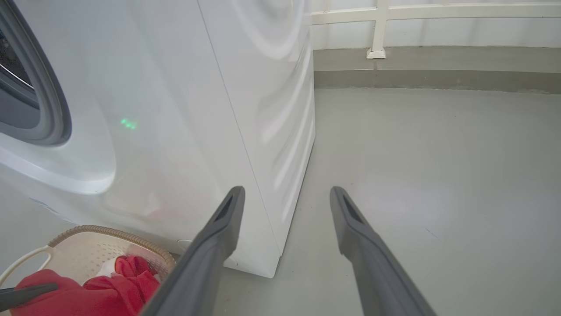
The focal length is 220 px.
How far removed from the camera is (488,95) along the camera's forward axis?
2.530 ft

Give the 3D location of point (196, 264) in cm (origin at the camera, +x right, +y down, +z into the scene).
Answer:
(-2.6, 2.8, 6.7)

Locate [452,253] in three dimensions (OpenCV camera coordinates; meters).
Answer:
(0.348, 0.156, 0.419)

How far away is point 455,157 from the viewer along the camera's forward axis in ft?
1.94

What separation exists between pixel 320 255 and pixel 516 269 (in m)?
0.37

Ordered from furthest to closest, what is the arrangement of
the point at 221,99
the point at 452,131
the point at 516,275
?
the point at 452,131, the point at 516,275, the point at 221,99

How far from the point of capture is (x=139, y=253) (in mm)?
404

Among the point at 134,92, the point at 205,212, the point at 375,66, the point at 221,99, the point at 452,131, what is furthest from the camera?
the point at 375,66

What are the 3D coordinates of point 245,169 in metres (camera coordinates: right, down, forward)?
(-0.039, -0.008, 0.246)

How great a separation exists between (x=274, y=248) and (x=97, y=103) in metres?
0.33

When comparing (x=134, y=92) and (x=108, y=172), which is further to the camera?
(x=108, y=172)

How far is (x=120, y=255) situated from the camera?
1.460 feet

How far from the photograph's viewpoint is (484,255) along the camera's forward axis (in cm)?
40.7

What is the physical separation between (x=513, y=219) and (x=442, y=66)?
65.6 centimetres

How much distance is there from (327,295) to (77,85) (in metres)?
0.46

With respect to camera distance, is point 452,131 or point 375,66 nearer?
point 452,131

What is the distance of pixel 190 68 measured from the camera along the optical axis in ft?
0.48

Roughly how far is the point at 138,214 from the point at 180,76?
0.28m

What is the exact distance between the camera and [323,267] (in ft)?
1.44

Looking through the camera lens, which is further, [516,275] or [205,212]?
[516,275]

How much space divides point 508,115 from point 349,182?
0.63 meters

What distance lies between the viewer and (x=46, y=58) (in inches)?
6.91

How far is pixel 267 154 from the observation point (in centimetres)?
30.4
